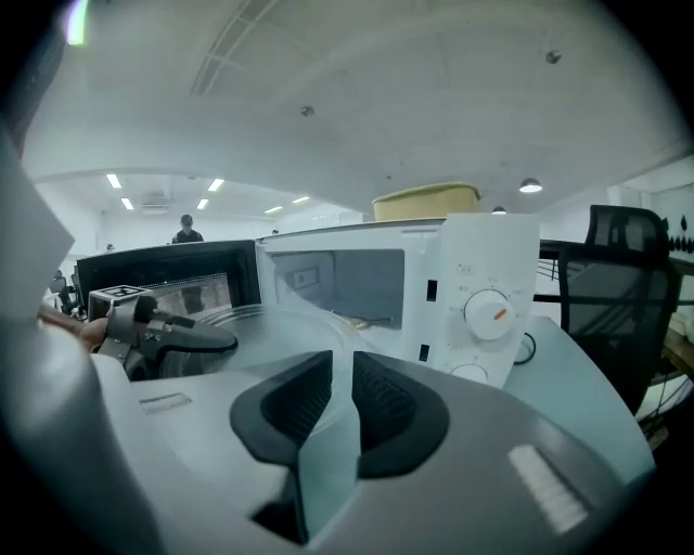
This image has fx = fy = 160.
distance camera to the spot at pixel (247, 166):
2.2m.
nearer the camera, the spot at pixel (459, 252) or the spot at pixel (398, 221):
The spot at pixel (459, 252).
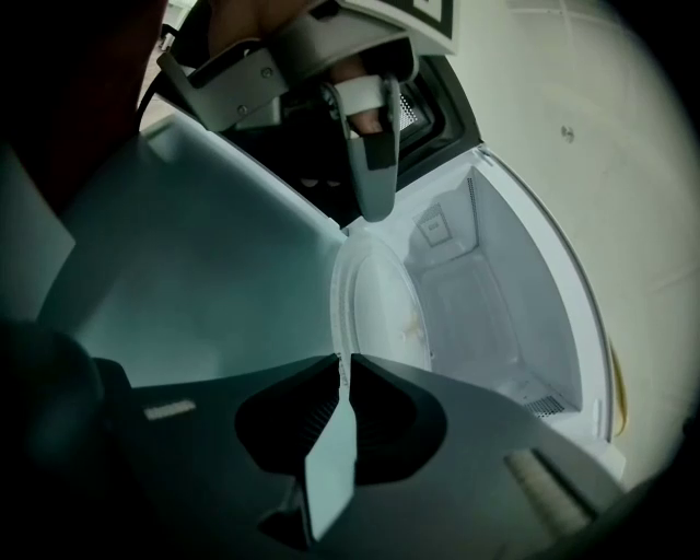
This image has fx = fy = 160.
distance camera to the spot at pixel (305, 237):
0.2m.
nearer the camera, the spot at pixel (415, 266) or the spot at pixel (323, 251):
The spot at pixel (323, 251).
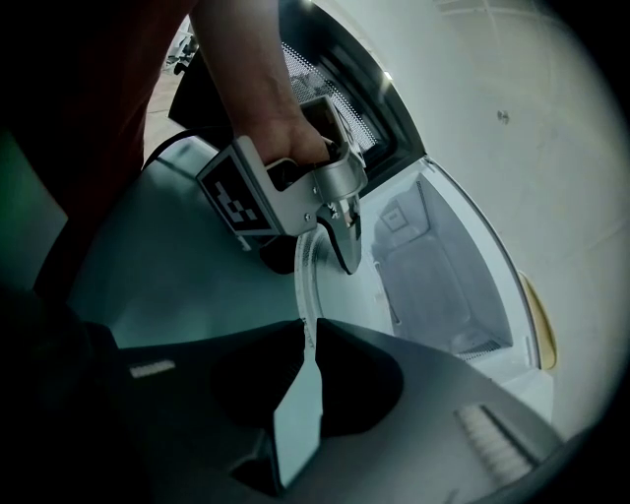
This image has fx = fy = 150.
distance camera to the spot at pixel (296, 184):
0.1m.
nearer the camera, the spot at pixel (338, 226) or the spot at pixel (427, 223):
The spot at pixel (338, 226).
